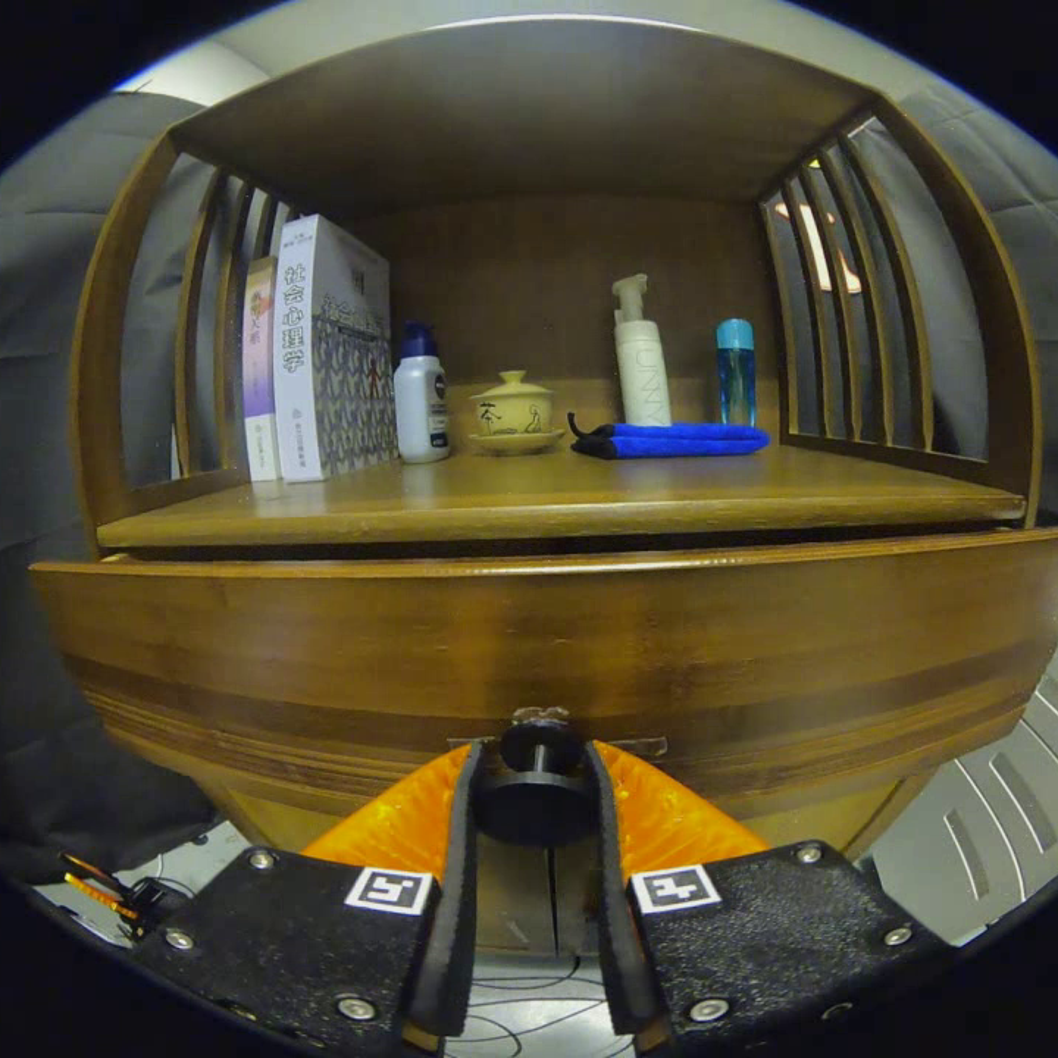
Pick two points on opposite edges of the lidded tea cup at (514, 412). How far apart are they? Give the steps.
Physical size ≈ 6.5 cm
Edge pixels: (473, 412), (551, 412)
Size in the image = 551 − 473 = 78 px
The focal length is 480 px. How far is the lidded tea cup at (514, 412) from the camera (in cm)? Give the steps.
Depth = focal length × physical size / size in the image = 480 × 6.5 / 78 = 40.0 cm
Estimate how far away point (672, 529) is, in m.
0.178
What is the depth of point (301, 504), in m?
0.222
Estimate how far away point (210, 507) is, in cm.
24.2
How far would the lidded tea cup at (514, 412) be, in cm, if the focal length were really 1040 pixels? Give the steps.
Depth = focal length × physical size / size in the image = 1040 × 6.5 / 78 = 86.7 cm
